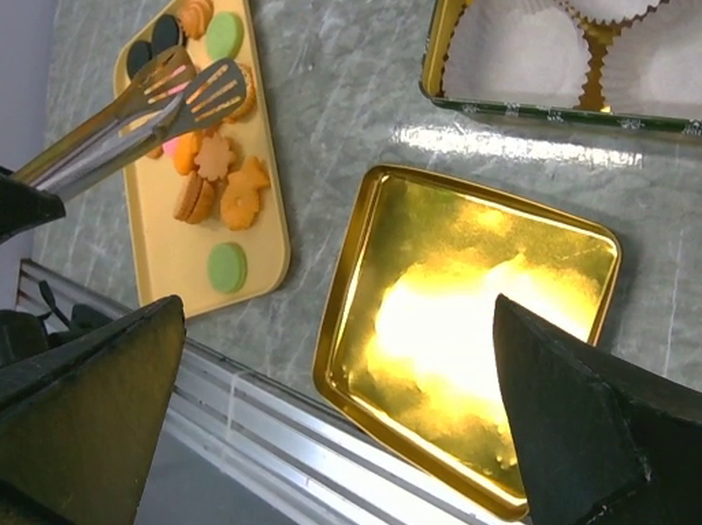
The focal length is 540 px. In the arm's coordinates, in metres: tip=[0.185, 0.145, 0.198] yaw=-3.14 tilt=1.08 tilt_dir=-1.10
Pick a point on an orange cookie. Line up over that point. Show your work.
Orange cookie: at (196, 14)
Going straight down, the gripper lands at: (571, 284)
Error right in the picture ≈ -0.333 m
Error up in the picture ≈ 0.243 m
Picture right, in the arm's axes = (cos(yaw), sin(yaw)) = (cos(-3.14), sin(-3.14)) = (-1.000, -0.002)
Picture up, in the arm's axes = (-sin(yaw), cos(yaw)) = (0.002, -1.000)
Move = error right × picture right + error up × picture up = -0.333 × (-1.000, -0.002) + 0.243 × (0.002, -1.000) = (0.333, -0.242) m
New position = tip + move = (0.185, 0.145) + (0.333, -0.242) = (0.518, -0.097) m
Distance to move = √(0.333² + (-0.242)²) = 0.412 m
Lined up before moving (within 0.02 m)? 0.412 ≥ 0.02, so no
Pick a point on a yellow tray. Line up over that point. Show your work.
Yellow tray: at (435, 242)
Going straight down, the gripper lands at: (571, 284)
Error right in the picture ≈ -0.085 m
Error up in the picture ≈ 0.024 m
Picture right, in the arm's axes = (cos(yaw), sin(yaw)) = (cos(-3.14), sin(-3.14)) = (-1.000, -0.002)
Picture up, in the arm's axes = (-sin(yaw), cos(yaw)) = (0.002, -1.000)
Move = error right × picture right + error up × picture up = -0.085 × (-1.000, -0.002) + 0.024 × (0.002, -1.000) = (0.085, -0.024) m
New position = tip + move = (0.185, 0.145) + (0.085, -0.024) = (0.270, 0.121) m
Distance to move = √(0.085² + (-0.024)²) = 0.088 m
Lined up before moving (within 0.02 m)? 0.088 ≥ 0.02, so no
